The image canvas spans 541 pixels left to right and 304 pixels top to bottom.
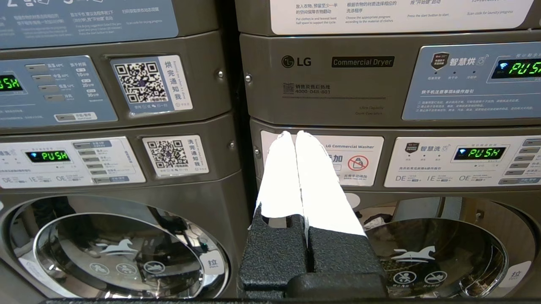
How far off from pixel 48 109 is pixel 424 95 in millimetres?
562

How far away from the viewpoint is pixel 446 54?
1.134 feet

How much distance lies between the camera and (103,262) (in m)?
0.731

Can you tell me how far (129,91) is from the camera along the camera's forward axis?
0.418 m

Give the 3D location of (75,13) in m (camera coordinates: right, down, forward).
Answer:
(-0.250, -0.179, 0.345)

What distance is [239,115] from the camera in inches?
19.64

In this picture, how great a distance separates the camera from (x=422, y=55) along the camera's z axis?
1.142 ft

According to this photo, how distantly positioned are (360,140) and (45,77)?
477 millimetres

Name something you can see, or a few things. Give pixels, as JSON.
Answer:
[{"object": "round glass door", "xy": [439, 249]}]

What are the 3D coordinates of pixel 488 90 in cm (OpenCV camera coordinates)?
(29.4, -8.8, 37.2)

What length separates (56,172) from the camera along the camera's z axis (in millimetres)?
509

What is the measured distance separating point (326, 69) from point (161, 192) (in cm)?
40.0

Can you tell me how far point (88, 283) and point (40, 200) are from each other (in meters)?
0.358

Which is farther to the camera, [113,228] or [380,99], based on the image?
[113,228]

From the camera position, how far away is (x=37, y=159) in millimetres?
489

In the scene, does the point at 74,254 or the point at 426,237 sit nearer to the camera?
the point at 426,237

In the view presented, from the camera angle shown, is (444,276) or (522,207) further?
(444,276)

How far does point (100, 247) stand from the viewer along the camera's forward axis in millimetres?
694
